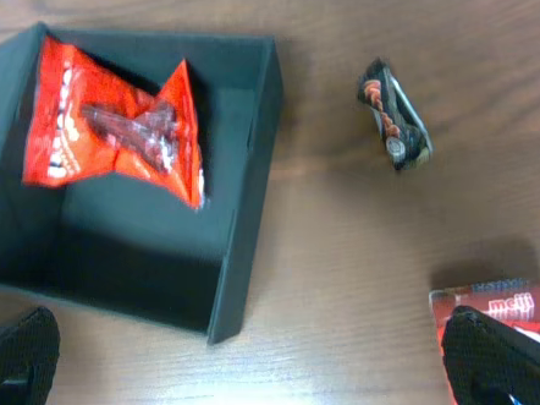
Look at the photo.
(1) hand lined up w/ the red bag at <108, 127> to within 5 centimeters?
Solution: no
(2) What distance separates the red bag at <108, 127> from the camera?
Solution: 29.6 centimeters
